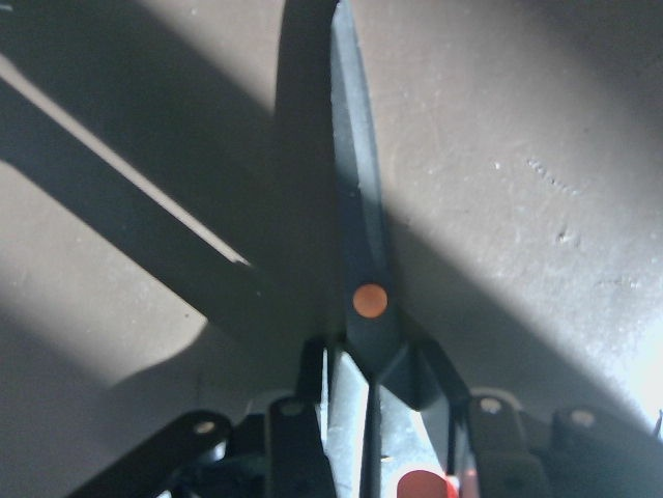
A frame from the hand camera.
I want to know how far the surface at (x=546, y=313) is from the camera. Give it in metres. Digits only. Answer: 0.144
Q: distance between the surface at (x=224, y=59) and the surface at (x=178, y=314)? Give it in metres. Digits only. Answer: 0.076
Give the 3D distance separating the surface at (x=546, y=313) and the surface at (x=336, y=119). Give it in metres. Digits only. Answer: 0.084
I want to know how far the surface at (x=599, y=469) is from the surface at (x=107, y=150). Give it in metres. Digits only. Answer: 0.143
